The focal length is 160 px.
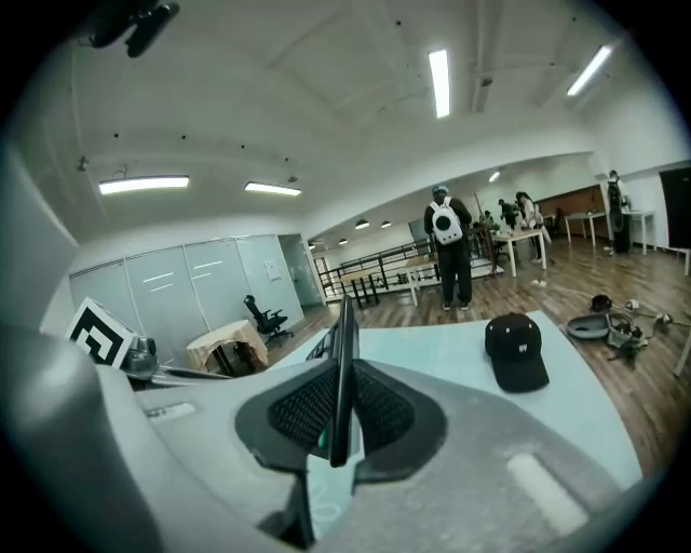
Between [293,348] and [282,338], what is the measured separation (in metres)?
0.679

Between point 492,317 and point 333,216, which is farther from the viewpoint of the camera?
point 333,216

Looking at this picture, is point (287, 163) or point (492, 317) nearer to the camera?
point (492, 317)

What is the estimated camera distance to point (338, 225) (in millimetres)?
4333

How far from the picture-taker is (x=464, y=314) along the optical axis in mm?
1860

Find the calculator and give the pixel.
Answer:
[346, 325]

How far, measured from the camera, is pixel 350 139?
2905 millimetres

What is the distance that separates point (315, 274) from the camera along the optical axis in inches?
185.58

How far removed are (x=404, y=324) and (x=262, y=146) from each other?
391.6 centimetres

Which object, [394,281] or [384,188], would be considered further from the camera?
[394,281]

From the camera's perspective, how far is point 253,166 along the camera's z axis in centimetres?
266.7

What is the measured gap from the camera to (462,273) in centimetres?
189.3

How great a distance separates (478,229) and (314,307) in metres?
4.767

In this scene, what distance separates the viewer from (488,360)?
1.222ft

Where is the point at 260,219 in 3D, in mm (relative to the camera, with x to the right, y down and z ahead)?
(-2109, -1419, 3526)

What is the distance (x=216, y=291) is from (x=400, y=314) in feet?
10.920

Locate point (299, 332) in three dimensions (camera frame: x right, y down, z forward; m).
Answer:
(-1.012, 1.124, 3.227)

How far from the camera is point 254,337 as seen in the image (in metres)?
2.116
